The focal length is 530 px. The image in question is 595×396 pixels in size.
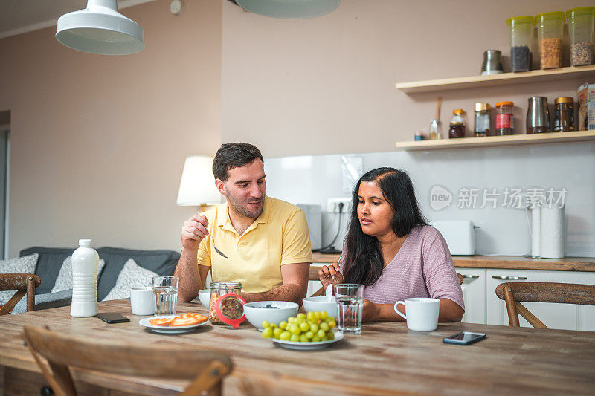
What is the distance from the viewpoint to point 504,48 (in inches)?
127

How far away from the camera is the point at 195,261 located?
6.36 feet

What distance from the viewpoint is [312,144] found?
373 centimetres

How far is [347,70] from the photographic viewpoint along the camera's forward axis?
3.63 m

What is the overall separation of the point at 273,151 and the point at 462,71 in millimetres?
1389

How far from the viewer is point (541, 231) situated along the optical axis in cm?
286

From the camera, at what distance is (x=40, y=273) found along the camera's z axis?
4203 millimetres

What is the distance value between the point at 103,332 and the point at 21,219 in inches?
172

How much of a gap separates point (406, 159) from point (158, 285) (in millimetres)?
2248

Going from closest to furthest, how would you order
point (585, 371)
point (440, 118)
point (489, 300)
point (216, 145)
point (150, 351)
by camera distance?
1. point (150, 351)
2. point (585, 371)
3. point (489, 300)
4. point (440, 118)
5. point (216, 145)

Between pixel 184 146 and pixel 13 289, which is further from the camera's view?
pixel 184 146

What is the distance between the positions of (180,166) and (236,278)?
95.2 inches

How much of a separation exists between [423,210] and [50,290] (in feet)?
9.33

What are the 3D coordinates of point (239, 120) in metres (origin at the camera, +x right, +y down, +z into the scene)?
(-0.43, -0.57, 3.93)

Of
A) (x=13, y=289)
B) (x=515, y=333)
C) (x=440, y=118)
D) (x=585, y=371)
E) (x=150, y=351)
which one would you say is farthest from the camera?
(x=440, y=118)

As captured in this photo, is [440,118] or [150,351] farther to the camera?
[440,118]

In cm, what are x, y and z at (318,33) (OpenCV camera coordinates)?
(15, -116, 373)

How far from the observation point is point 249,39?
394 centimetres

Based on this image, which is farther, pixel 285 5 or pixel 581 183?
pixel 581 183

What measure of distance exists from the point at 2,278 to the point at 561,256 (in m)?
2.66

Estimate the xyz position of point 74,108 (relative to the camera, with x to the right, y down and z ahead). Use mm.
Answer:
(-2075, -836, 4914)

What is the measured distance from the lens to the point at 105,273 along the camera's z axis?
381cm

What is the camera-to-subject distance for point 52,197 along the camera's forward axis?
4.97 meters
